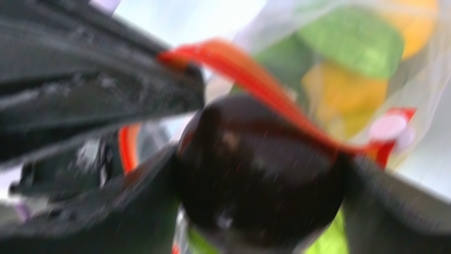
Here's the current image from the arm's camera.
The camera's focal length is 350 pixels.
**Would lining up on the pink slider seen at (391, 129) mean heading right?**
Yes

